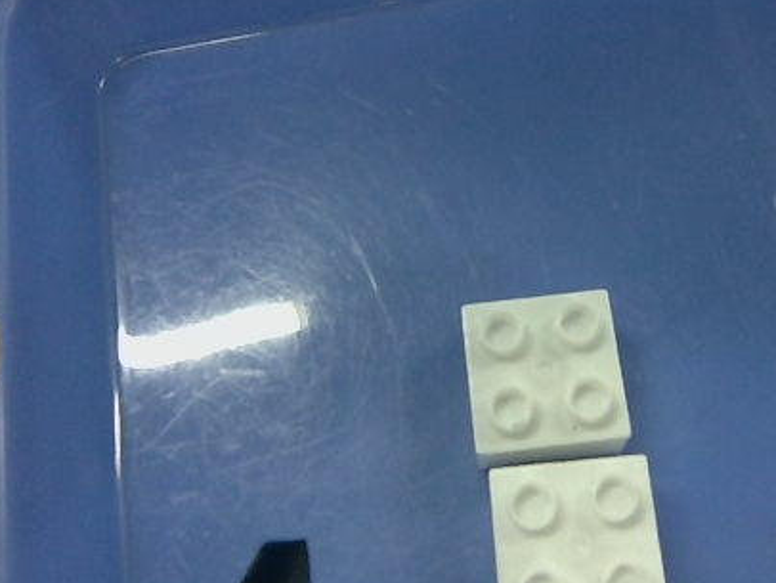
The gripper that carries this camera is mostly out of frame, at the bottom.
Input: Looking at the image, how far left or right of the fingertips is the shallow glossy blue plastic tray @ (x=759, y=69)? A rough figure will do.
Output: Approximately 2 inches to the right.
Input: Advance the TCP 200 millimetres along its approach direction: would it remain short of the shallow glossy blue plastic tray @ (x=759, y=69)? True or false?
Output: false
